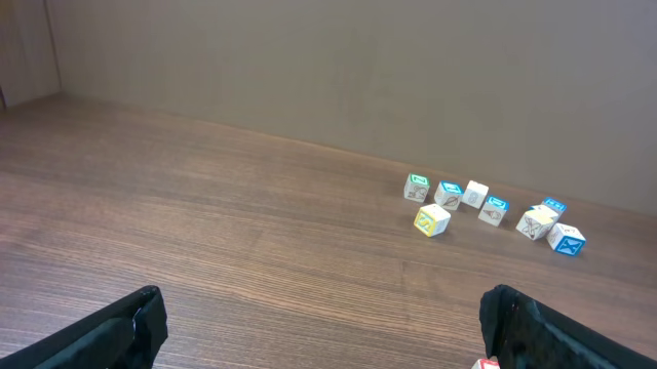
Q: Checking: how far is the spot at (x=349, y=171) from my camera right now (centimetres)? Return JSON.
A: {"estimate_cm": 55.2}
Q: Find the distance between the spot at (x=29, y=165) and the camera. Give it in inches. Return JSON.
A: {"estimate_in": 15.8}
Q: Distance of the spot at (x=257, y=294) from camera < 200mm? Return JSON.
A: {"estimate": false}
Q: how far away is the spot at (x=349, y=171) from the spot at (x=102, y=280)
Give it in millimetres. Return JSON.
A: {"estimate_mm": 367}
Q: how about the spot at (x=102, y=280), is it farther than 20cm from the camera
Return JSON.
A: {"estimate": true}
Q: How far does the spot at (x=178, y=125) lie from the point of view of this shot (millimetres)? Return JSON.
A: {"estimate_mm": 577}
